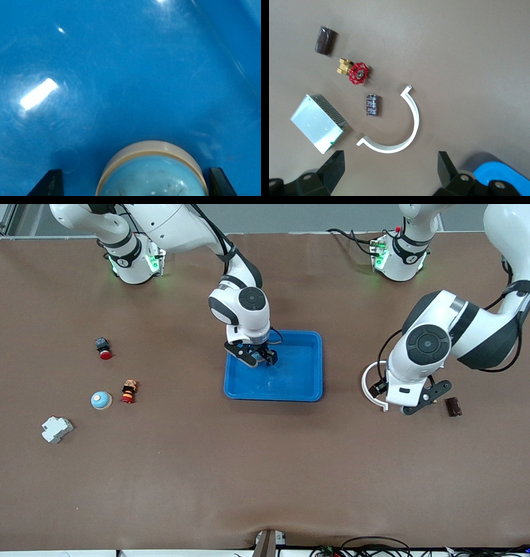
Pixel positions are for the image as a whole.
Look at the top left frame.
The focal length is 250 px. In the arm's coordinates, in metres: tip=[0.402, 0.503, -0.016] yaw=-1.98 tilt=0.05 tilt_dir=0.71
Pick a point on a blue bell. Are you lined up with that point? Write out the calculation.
Blue bell: pixel (151, 187)
Going straight down, the gripper lands at: (135, 173)
Error right in the image ~ 0.013 m
Error up in the image ~ 0.012 m (measured in the arm's xy plane; from this camera angle, the point appears below the landing spot)
Image right, in the arm's axes = (cos(yaw), sin(yaw)) = (cos(-1.98), sin(-1.98)) = (-0.398, -0.917)
Image up, in the arm's axes = (-sin(yaw), cos(yaw)) = (0.917, -0.398)
Move = error right * image right + error up * image up = 0.013 * (-0.398, -0.917) + 0.012 * (0.917, -0.398) = (0.006, -0.017) m
Target = tip + move = (0.402, 0.503) + (0.006, -0.017) = (0.408, 0.486) m
Distance to move = sqrt(0.006**2 + (-0.017)**2) = 0.018 m
Lined up (within 0.02 m)? 0.018 < 0.02, so yes
